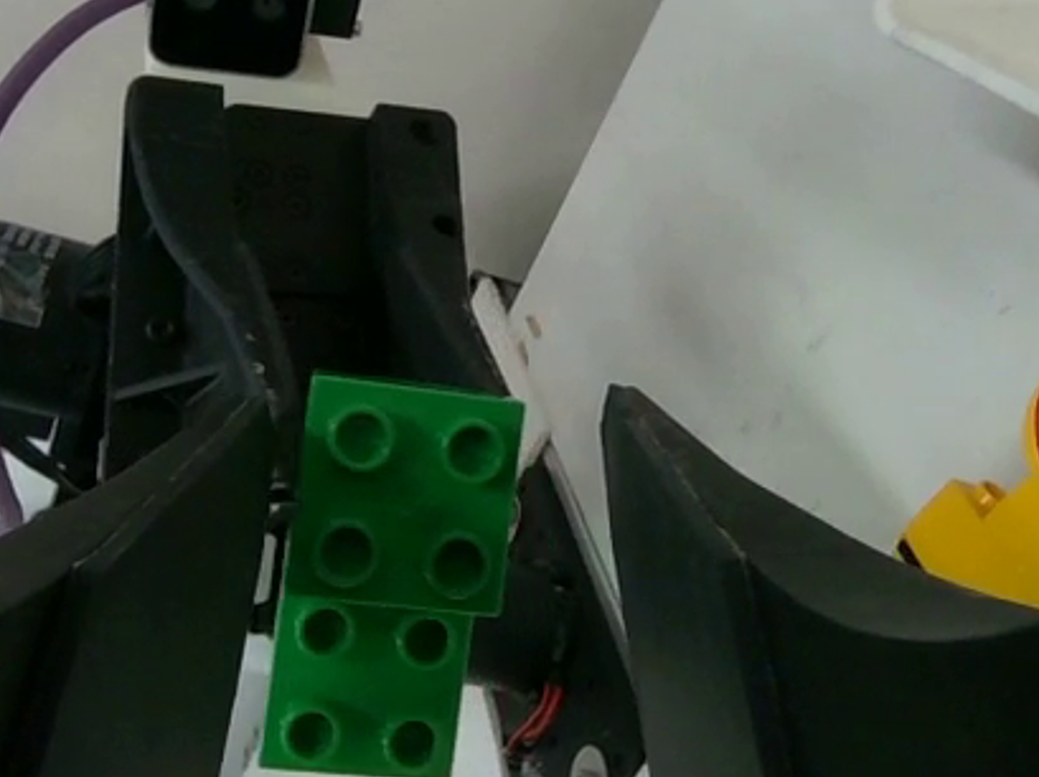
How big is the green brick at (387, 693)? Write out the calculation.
Real size ≈ 2.7 cm
Opposite edges: (273, 680), (457, 702)
Size in pixels = √((457 - 273)² + (702 - 680)²) = 185 px
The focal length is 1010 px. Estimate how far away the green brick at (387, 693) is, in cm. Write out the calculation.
Depth = focal length · real size / size in pixels = 1010 · 2.7 / 185 = 14.7 cm
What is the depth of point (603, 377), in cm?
54.3
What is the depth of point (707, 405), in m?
0.448
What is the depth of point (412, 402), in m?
0.144
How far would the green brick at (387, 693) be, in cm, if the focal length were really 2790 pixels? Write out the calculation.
Depth = focal length · real size / size in pixels = 2790 · 2.7 / 185 = 40.7 cm
